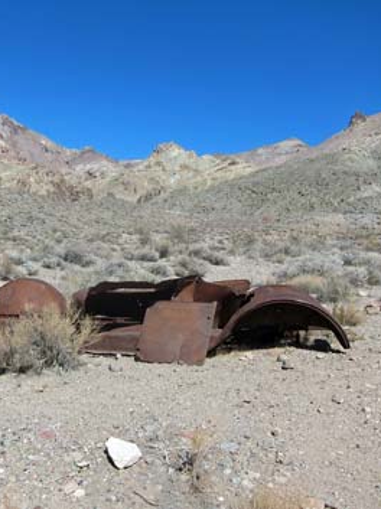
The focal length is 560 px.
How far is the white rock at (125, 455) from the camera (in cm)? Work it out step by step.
Edges: (106, 453), (142, 453)
True size: about 22.6 cm
Size in the image = 142 - 106 = 36 px
Distance from the camera = focal length * true size / size in the image = 560 * 22.6 / 36 = 351.6 cm
